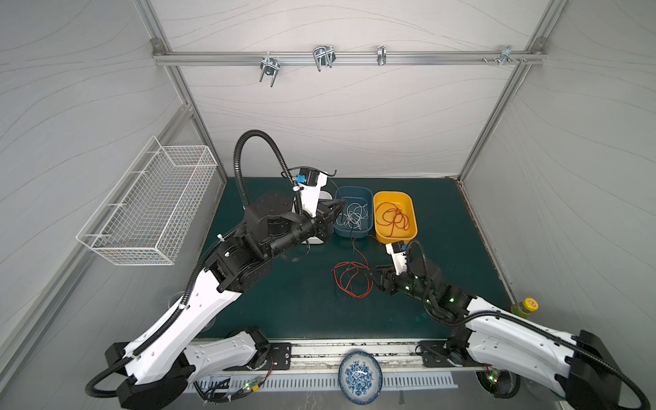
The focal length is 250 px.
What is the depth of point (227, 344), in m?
0.573
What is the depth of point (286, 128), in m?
1.051
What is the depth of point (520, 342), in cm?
49.0
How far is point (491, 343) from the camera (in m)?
0.604
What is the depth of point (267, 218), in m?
0.388
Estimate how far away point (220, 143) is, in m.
1.101
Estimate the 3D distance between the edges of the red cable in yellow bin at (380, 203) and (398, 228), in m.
0.138
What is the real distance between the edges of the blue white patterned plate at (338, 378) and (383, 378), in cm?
12.3
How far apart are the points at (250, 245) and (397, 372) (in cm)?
60.1
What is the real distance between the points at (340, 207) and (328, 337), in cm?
47.6
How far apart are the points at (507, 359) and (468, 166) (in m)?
0.859
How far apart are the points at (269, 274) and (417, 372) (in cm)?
60.7
